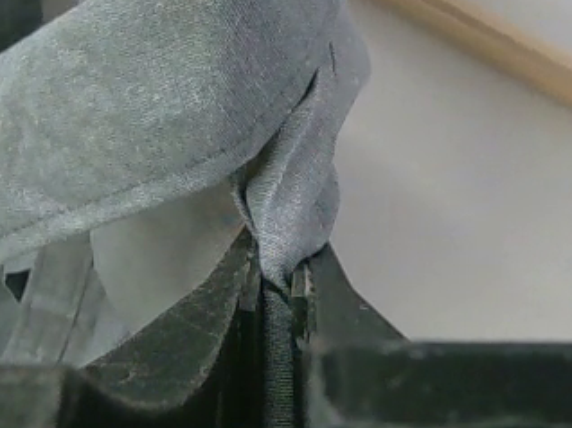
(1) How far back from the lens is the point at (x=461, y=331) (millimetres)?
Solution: Depth: 486 millimetres.
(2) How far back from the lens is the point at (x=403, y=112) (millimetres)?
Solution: Depth: 552 millimetres.
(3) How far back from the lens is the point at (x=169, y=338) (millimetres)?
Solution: Depth: 93 millimetres.
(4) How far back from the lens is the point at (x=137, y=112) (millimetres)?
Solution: Depth: 118 millimetres.
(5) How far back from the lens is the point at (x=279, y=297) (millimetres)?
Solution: Depth: 111 millimetres.
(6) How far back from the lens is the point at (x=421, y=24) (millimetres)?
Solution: Depth: 583 millimetres.
